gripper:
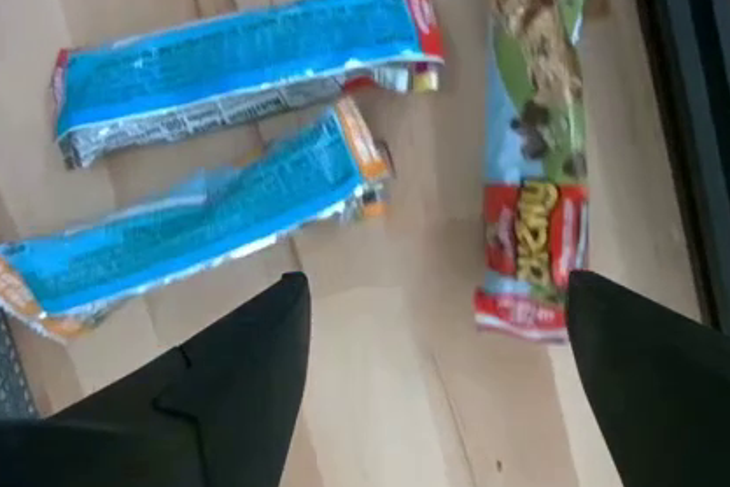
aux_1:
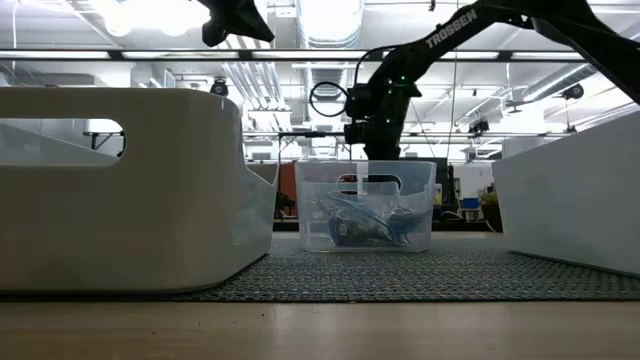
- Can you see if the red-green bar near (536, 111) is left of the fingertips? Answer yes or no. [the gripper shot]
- no
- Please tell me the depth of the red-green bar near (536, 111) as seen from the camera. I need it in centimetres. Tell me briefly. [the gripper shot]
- The camera is 16.4 centimeters from the red-green bar near (536, 111).
